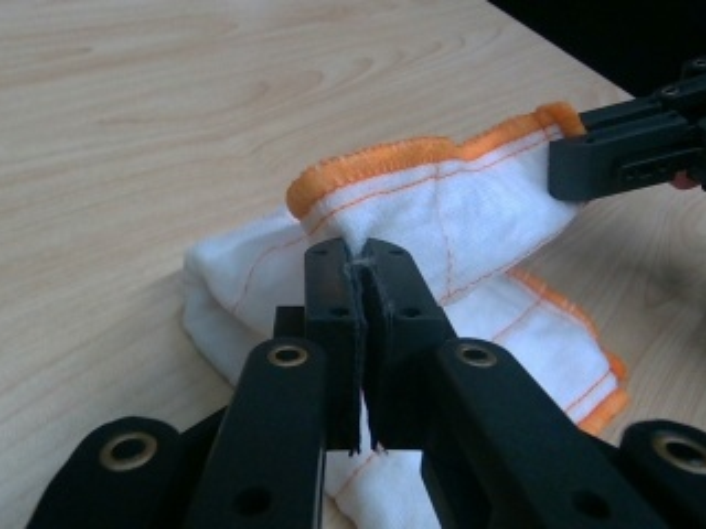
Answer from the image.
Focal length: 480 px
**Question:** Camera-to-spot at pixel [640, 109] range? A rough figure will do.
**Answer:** Around 18 cm.

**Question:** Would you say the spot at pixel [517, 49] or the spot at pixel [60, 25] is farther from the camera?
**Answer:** The spot at pixel [517, 49].

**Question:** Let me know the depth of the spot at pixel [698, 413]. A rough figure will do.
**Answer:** Around 22 cm.

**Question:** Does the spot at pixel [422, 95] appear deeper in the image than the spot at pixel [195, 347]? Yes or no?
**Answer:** Yes.

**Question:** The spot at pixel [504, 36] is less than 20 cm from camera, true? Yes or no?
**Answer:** No.

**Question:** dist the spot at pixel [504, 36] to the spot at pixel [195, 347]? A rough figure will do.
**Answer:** Around 40 cm.

